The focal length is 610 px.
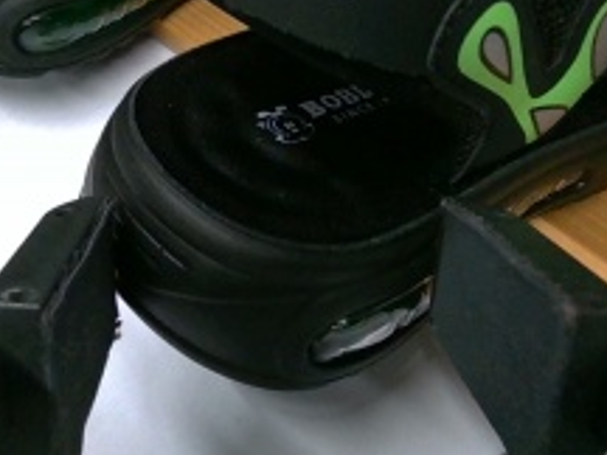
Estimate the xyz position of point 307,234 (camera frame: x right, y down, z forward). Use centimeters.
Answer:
(0.0, 0.1, 8.2)

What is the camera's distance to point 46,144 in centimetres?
17.1

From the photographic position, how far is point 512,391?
0.079 m

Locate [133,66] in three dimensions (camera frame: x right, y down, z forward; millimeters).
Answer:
(-55, -52, 190)

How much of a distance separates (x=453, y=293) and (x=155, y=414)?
7.6 centimetres

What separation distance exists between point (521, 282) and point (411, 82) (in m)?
0.030

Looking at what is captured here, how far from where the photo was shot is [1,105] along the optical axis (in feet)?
0.582

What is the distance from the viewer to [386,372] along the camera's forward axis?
5.69 inches

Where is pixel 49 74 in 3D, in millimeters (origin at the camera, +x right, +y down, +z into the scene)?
(-82, -49, 186)

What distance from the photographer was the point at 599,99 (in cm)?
12.3

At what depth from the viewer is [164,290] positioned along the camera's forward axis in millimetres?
84

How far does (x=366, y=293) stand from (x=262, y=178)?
0.070ft

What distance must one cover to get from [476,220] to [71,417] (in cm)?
5.7

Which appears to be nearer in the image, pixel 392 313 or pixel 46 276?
pixel 46 276

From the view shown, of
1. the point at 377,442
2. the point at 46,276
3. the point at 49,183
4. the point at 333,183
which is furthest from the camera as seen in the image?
the point at 49,183

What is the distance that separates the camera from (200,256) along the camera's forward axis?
0.080m

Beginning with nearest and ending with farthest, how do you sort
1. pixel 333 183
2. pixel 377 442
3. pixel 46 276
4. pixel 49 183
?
pixel 46 276
pixel 333 183
pixel 377 442
pixel 49 183

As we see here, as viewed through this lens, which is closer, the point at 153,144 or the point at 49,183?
the point at 153,144

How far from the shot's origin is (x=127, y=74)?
18.8cm

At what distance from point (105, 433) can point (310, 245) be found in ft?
0.259

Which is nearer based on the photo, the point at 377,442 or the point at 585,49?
the point at 585,49

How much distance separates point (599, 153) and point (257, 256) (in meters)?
0.080

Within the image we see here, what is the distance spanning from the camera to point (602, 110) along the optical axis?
12.1 cm
